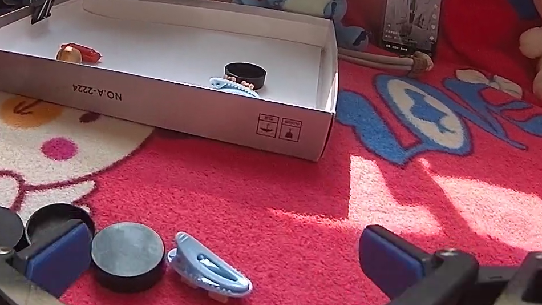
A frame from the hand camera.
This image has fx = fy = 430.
(1) What's the real length of the blue hair clip seen at 191,259, longest dimension (centimetres)?
Solution: 3.4 cm.
